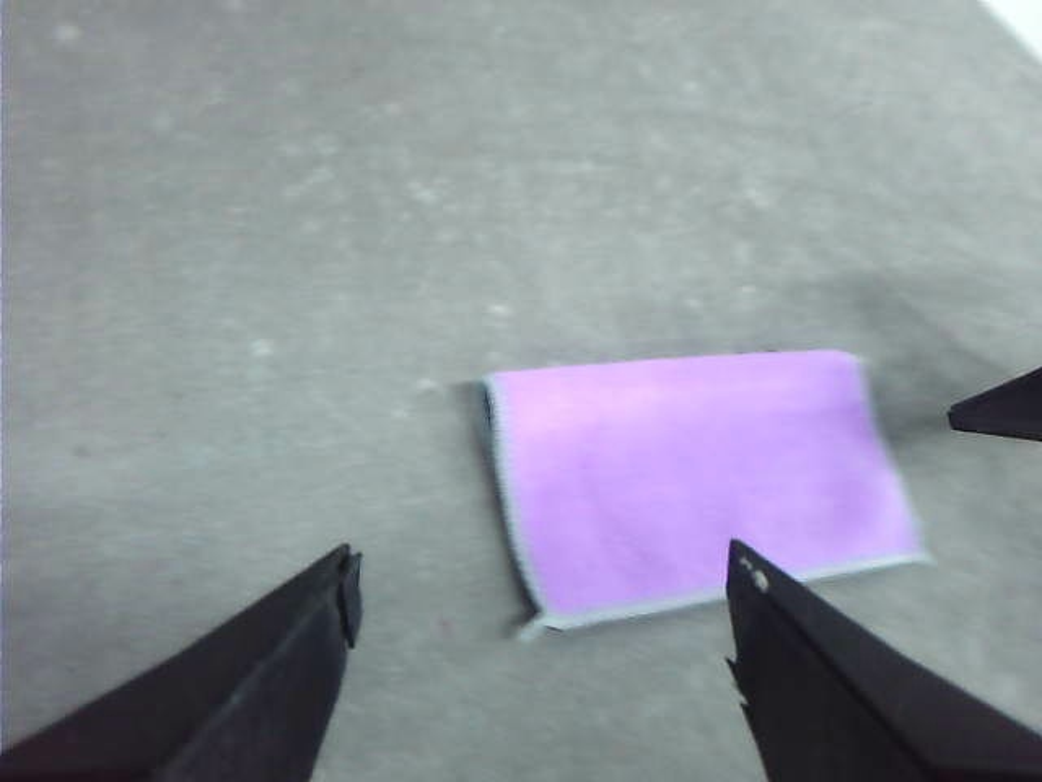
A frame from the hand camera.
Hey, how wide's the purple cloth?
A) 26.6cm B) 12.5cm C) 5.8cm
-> B) 12.5cm
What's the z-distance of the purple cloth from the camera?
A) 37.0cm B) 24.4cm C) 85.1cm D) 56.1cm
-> A) 37.0cm
